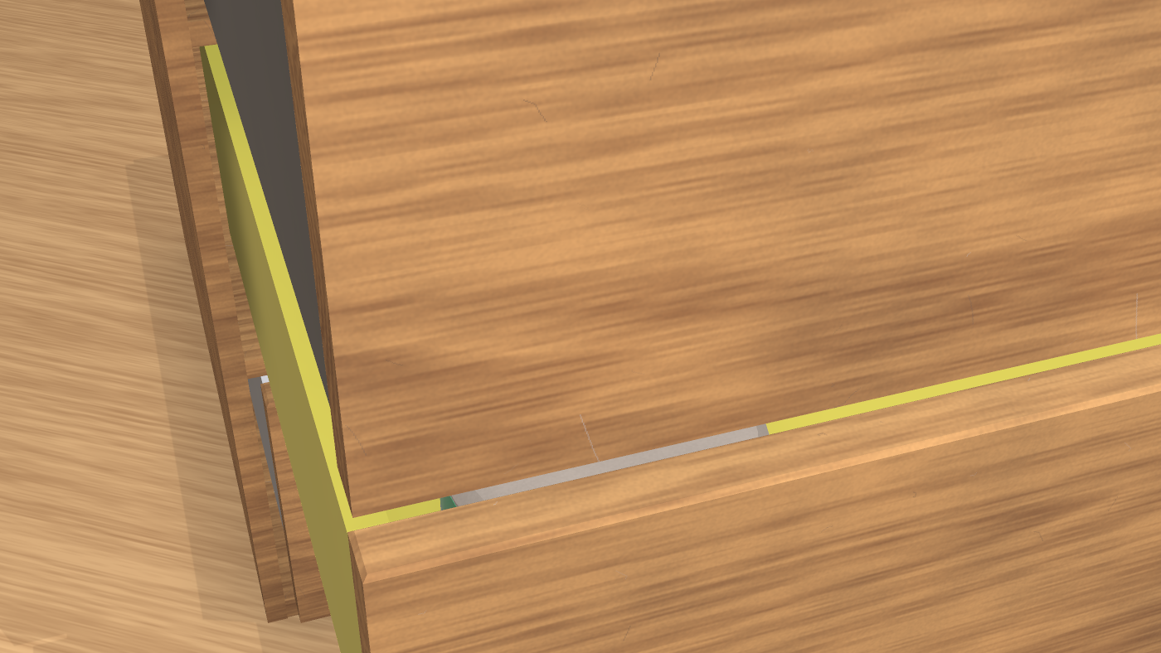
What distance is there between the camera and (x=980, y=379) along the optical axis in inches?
16.56

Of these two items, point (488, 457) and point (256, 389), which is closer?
point (488, 457)

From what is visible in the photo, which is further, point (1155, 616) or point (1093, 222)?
point (1155, 616)

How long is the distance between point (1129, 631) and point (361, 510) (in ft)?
0.634

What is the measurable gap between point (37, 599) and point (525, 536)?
0.340 metres

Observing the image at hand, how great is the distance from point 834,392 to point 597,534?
1.86 inches

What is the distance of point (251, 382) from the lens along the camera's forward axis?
54.6 cm

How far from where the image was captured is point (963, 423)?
0.253 metres

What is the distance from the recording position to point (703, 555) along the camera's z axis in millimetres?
246

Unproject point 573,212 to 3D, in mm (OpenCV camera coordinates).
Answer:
(-1, -16, 194)

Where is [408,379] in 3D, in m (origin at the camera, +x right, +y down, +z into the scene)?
(-0.025, 0.008, 0.202)

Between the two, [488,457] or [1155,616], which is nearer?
[488,457]

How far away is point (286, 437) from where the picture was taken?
0.384m

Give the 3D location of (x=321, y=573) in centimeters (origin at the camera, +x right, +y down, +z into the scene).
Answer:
(-6.6, 6.3, 35.1)

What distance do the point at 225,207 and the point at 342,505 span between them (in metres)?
0.258

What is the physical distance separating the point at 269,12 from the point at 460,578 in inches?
3.76

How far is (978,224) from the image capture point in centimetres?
22.3

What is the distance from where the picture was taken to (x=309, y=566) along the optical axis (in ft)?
1.542

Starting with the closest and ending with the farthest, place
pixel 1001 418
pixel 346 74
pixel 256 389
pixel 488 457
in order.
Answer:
pixel 346 74
pixel 488 457
pixel 1001 418
pixel 256 389

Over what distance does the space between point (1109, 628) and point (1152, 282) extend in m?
0.101

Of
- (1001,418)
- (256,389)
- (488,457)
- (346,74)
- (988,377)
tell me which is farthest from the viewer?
(256,389)

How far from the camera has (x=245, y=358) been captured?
1.396ft

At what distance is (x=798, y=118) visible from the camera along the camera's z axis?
0.648 feet
